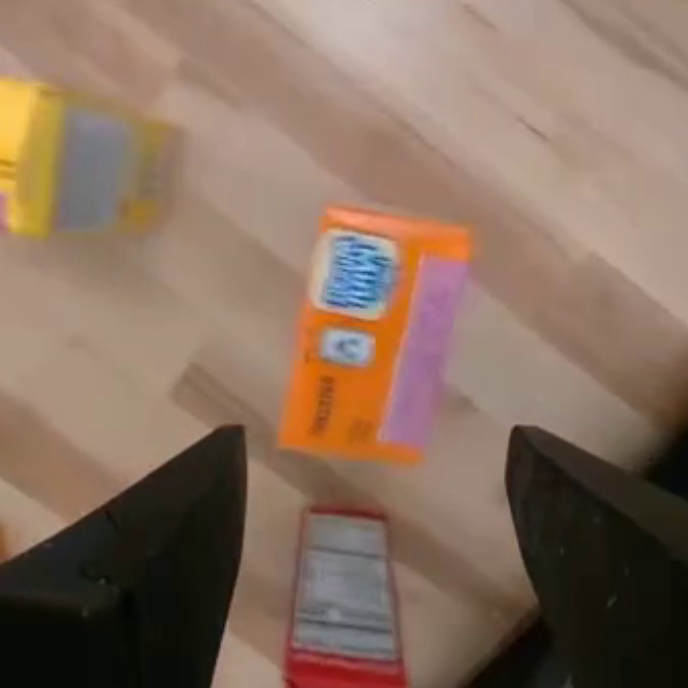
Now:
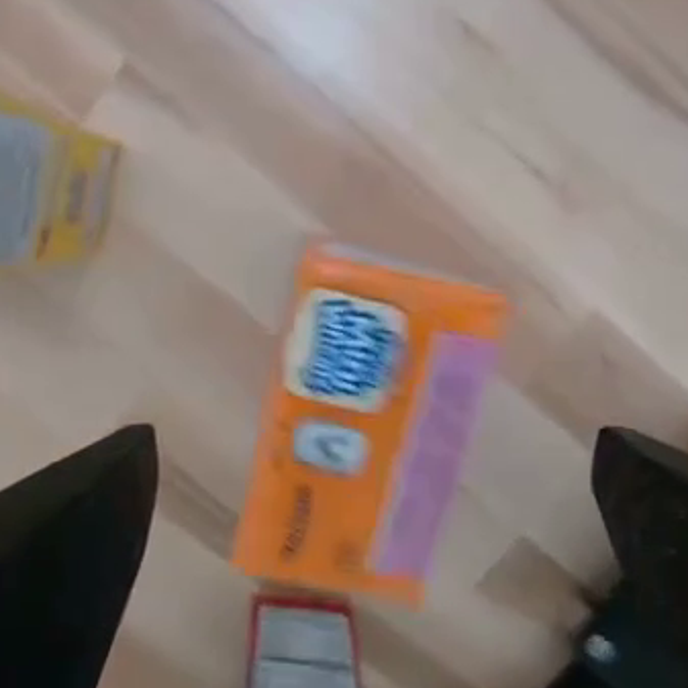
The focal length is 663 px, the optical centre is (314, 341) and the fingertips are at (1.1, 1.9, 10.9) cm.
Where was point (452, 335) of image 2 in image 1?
[435, 260]
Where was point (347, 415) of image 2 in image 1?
[357, 323]
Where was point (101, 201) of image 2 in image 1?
[166, 175]
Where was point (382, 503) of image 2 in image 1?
[388, 389]
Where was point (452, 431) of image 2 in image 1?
[438, 332]
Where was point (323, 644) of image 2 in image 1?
[361, 540]
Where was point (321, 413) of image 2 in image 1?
[338, 322]
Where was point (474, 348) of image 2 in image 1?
[453, 268]
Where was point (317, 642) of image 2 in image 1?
[356, 539]
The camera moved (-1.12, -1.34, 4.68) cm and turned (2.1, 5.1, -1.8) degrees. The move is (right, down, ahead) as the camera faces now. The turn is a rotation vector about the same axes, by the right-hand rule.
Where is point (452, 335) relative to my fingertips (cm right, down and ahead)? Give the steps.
Same point in image 1: (435, 260)
Lens distortion: small
With the camera's turn undone = (435, 260) rotated by (-2.1, -5.1, 1.8) degrees = (377, 288)
Shift in x = 377 − 452 = -75 px
Pixels from centre = 377 − 314 = 63 px
Depth = (focal length × move right − pixels from centre × move ahead) / shift = (663 × (-1.12) − 63 × 4.68) / (-75) = (-742.56 − 294.84) / (-75) = -1037.4 / (-75) = 13.8 cm
Right of the camera = (x − centre x) × depth / focal length = (452 − 314) × 13.8 / 663 = 2.9 cm
Down from the camera = (y − centre y) × depth / focal length = (335 − 341) × 13.8 / 663 = -0.1 cm
Offset = (right, down, depth) − fingertips = (2.9, -0.1, 13.8) − (1.1, 1.9, 10.9) = (1.8, -2.0, 2.9) cm
Is that point where the fingertips would close? no
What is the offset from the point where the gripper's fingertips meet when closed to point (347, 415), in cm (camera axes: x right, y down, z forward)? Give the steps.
Same point in image 1: (357, 323)
Lens distortion: small
With the camera's turn undone = (357, 323) rotated by (-2.1, -5.1, 1.8) degrees = (298, 348)
Shift in y = 348 − 415 = -67 px
Pixels from centre = 348 − 341 = 7 px
Depth = (focal length × move down − pixels from centre × move ahead) / shift = (663 × (-1.34) − 7 × 4.68) / (-67) = (-888.42 − 32.76) / (-67) = -921.18 / (-67) = 13.7 cm
Right of the camera = (x − centre x) × depth / focal length = (347 − 314) × 13.7 / 663 = 0.7 cm
Down from the camera = (y − centre y) × depth / focal length = (415 − 341) × 13.7 / 663 = 1.5 cm
Offset = (right, down, depth) − fingertips = (0.7, 1.5, 13.7) − (1.1, 1.9, 10.9) = (-0.4, -0.4, 2.8) cm
Is that point where the fingertips would close? no
